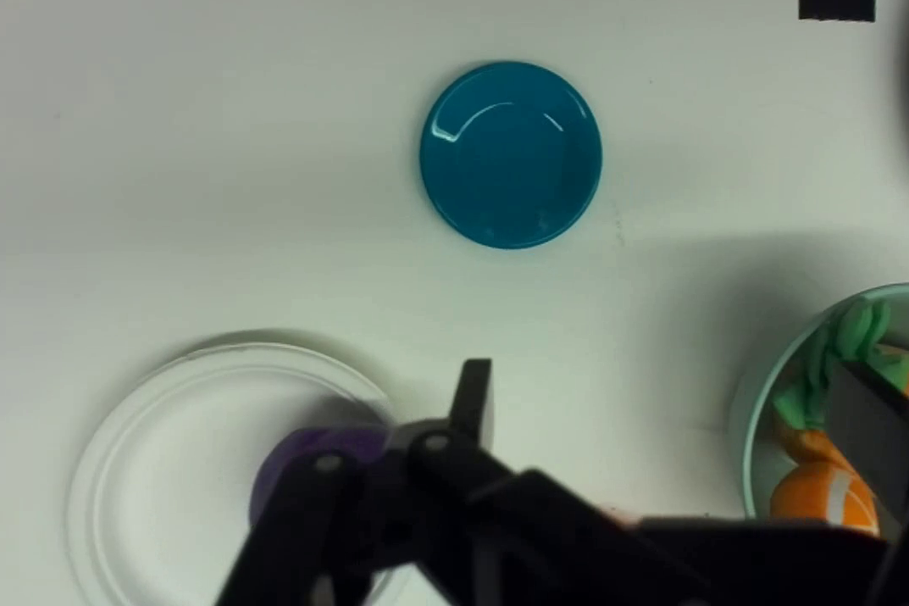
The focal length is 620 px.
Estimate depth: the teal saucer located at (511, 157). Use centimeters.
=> 34.4 cm
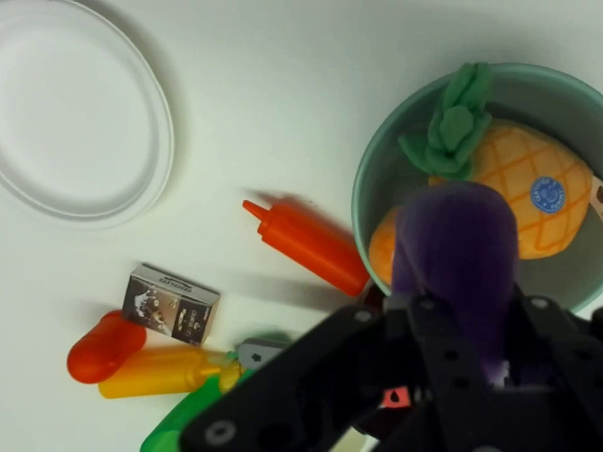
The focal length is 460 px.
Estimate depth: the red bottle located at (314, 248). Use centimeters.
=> 35.3 cm
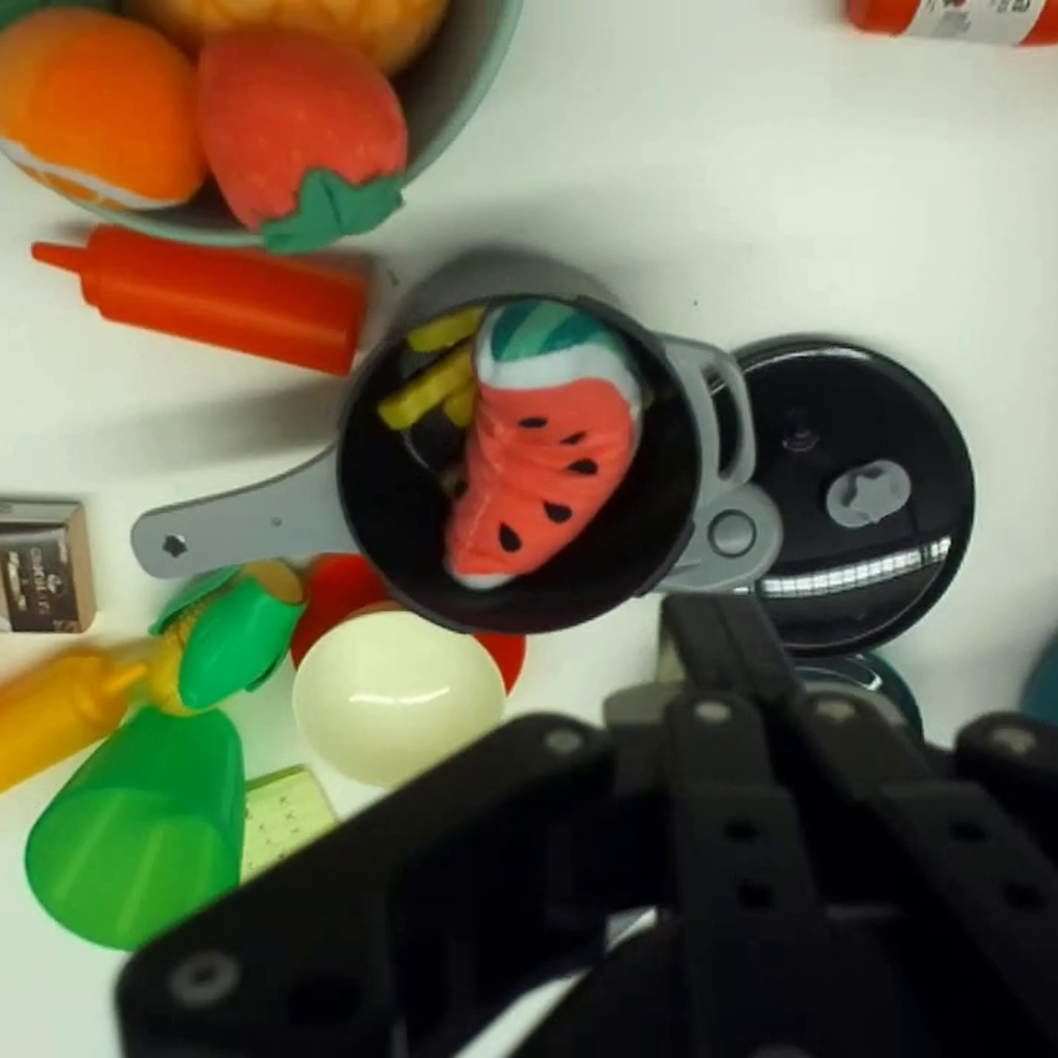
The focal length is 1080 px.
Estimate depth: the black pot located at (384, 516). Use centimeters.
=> 36.7 cm
